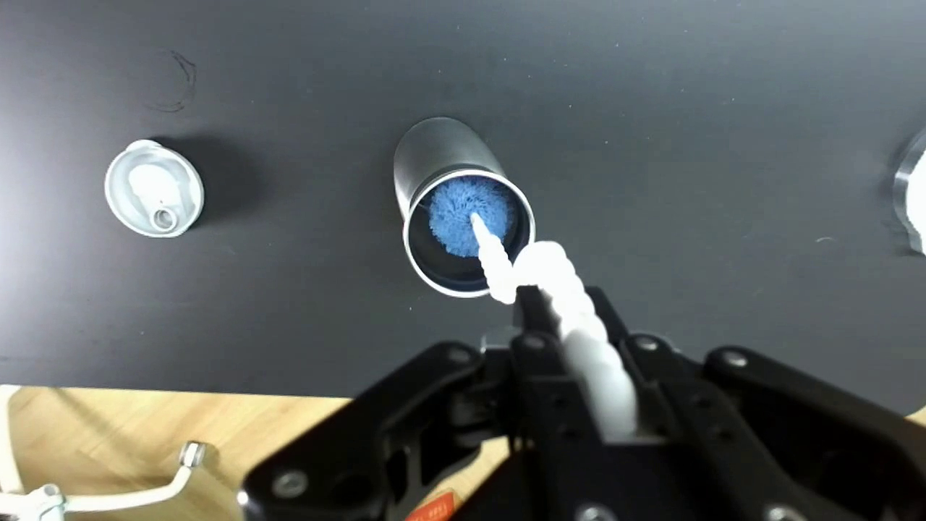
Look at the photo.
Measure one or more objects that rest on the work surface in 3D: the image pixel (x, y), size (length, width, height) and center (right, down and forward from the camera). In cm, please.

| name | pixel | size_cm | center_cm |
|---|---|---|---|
| white bottle lid | [150, 187] | [8.9, 8.8, 2.1] | [-30.5, -7.0, 53.0] |

